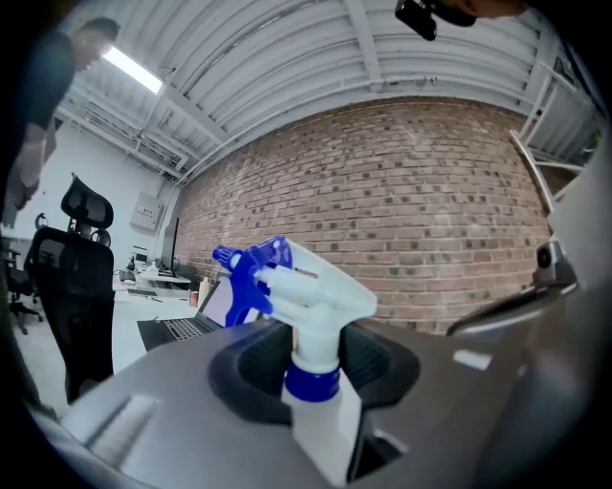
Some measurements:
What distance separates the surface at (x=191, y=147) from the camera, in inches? 67.7 in
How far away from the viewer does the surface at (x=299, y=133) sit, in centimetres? 109.2 cm
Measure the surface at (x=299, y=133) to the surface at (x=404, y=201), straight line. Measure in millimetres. 1063 mm
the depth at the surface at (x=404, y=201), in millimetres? 617 mm
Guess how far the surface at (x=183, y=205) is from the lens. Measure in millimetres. 1872 mm
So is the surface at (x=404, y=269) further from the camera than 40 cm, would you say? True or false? true
